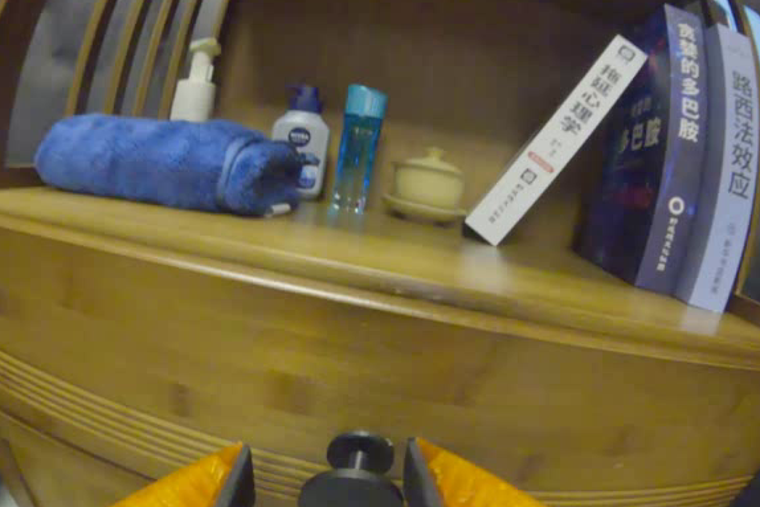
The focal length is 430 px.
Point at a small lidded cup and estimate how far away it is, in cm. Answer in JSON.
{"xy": [429, 182], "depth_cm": 37.5}
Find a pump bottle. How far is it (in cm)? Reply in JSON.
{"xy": [196, 85], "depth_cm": 39.0}
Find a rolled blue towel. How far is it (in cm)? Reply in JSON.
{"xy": [168, 164], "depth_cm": 22.1}
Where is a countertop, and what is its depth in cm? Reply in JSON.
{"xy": [433, 274], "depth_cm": 17.2}
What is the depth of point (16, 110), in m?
0.446
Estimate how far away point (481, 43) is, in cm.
42.1
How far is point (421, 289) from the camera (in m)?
0.159
